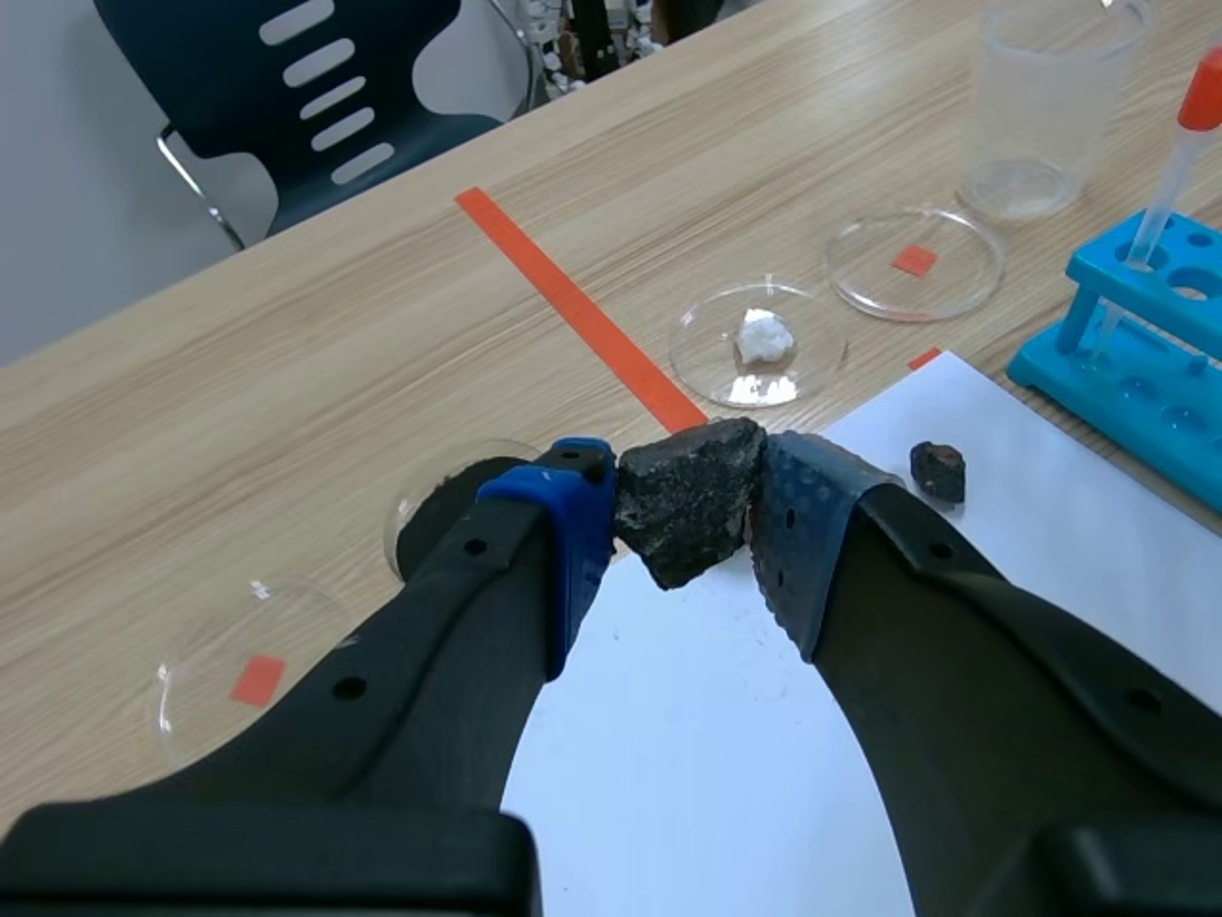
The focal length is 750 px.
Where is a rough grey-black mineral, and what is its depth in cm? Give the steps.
Pixel: (684, 488)
Edge pixels: (618, 530), (757, 483)
Span in pixels = sqrt((757 - 618)^2 + (530 - 483)^2) = 147 px
Real span: about 2.6 cm
Distance from the camera = focal length * real span / span in pixels = 750 * 2.6 / 147 = 13.3 cm
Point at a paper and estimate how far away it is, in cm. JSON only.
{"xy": [690, 778], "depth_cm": 27.3}
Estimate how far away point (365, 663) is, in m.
0.078
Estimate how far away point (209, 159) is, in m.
0.977
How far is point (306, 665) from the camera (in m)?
0.328
